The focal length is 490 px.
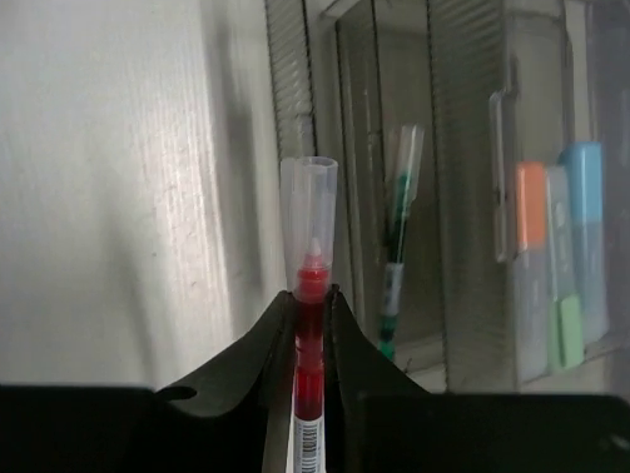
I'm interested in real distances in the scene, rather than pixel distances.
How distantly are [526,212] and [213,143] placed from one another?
19.1 centimetres

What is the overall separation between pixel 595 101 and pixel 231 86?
0.246 m

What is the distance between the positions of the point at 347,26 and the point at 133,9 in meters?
0.133

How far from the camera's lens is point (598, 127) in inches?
12.91

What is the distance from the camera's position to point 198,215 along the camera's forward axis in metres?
0.311

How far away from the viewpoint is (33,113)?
0.897 feet

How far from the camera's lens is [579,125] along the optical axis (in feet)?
1.074

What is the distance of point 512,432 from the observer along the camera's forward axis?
3.2 cm

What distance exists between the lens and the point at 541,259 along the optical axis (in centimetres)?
25.8

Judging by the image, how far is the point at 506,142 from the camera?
0.666 feet

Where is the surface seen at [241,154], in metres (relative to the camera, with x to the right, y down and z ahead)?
(-0.048, -0.053, 0.322)

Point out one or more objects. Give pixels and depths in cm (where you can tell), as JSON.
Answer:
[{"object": "clear organiser", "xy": [457, 91]}, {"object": "red pen", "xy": [308, 368], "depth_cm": 13.6}]

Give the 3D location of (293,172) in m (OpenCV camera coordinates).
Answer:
(-0.006, -0.018, 0.136)

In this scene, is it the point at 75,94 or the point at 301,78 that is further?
the point at 75,94

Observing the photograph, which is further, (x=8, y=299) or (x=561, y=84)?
(x=561, y=84)

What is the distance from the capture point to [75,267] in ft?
0.930

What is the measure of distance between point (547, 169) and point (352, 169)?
0.134 metres
